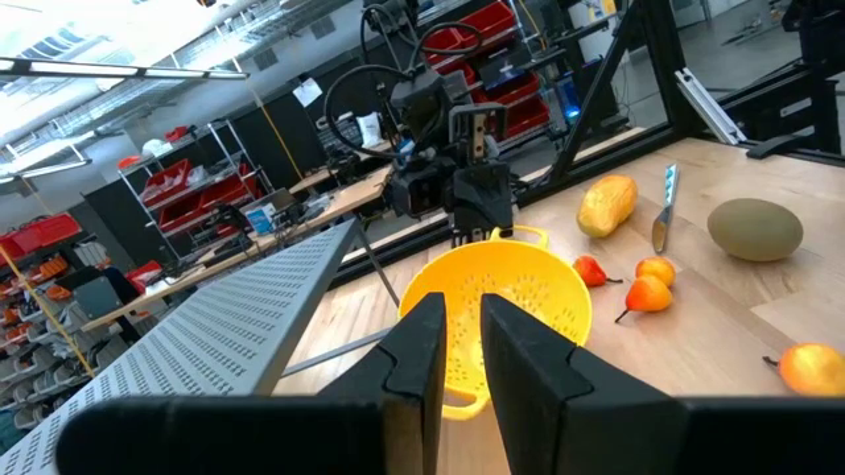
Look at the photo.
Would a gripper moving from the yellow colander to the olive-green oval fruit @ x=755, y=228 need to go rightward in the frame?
Yes.
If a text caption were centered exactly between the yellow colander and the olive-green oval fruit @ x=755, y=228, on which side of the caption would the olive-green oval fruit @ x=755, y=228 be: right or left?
Right.
